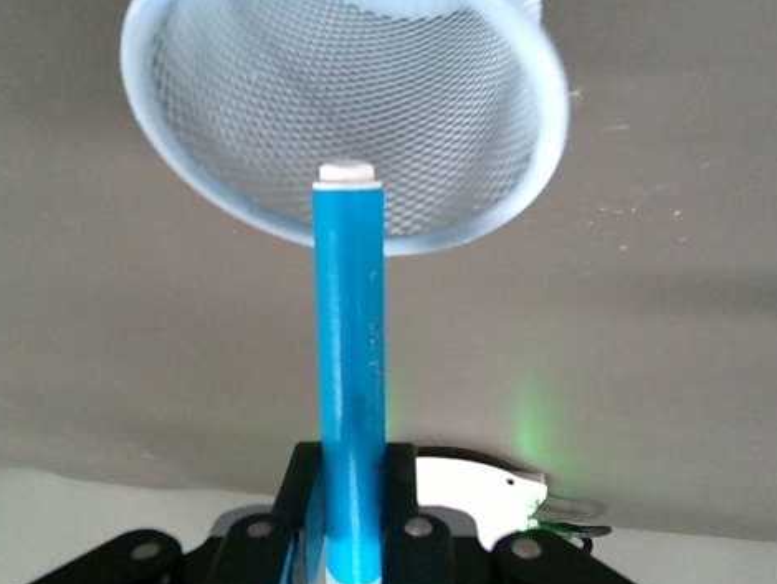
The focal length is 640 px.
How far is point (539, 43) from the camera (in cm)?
9.8
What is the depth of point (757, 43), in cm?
21.0
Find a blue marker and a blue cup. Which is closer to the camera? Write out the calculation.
Blue marker: pixel (349, 363), depth ~ 13.5 cm
Blue cup: pixel (346, 96), depth ~ 18.6 cm
Comparison: 13.5 < 18.6
Answer: blue marker
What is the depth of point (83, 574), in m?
0.10
